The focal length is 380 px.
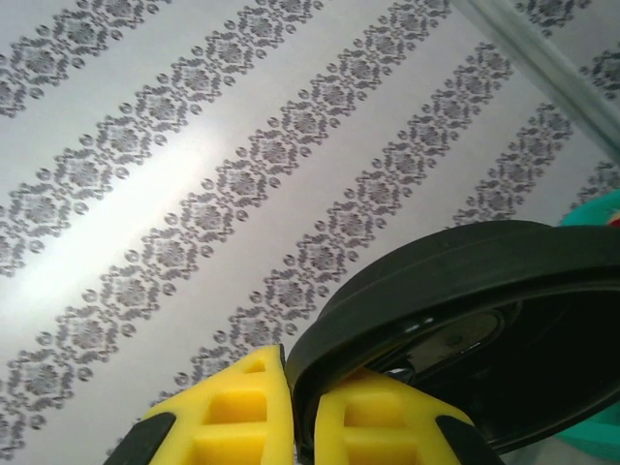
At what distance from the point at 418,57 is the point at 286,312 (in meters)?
0.416

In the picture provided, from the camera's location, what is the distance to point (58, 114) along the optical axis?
0.444 meters

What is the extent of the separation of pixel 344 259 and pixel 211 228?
0.551ft

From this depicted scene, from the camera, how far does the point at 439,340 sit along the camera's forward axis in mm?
102

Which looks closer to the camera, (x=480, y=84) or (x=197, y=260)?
(x=197, y=260)

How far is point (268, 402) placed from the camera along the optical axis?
0.228 feet

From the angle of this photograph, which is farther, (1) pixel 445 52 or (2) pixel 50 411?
(1) pixel 445 52

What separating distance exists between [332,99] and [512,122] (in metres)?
0.284

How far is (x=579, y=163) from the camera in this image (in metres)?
0.587

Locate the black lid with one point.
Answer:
[465, 320]

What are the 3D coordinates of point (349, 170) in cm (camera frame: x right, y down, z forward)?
(6.0, -8.6, 50.6)

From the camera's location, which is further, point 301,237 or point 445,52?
point 445,52

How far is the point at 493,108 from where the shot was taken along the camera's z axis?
1.873 feet

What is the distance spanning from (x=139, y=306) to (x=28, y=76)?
0.304 m

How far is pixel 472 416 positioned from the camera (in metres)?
0.123

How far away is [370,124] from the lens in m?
0.525

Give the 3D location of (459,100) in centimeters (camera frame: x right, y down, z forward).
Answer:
(23.2, -20.1, 56.2)

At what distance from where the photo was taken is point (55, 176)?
1.413 feet
